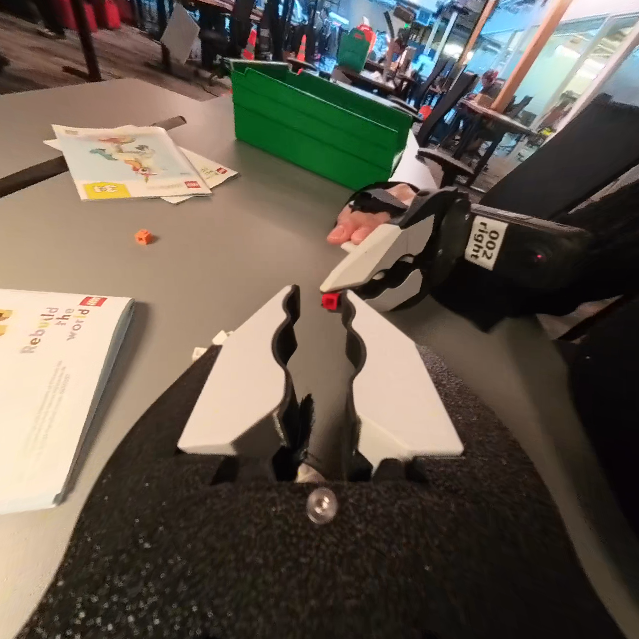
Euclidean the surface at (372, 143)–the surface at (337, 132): 2.2 inches
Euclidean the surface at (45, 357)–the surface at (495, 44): 302.4 inches
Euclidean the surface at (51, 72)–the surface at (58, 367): 152.1 inches
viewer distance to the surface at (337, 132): 16.2 inches
